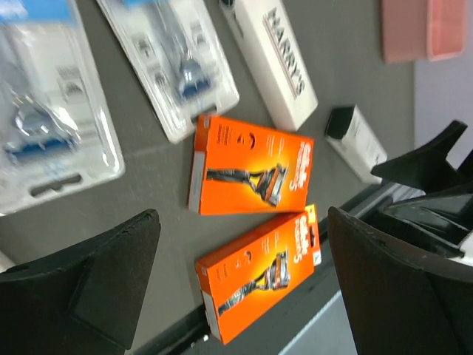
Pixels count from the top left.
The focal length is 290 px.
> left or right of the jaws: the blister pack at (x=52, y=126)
Left
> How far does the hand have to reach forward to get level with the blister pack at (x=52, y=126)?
0.078 m
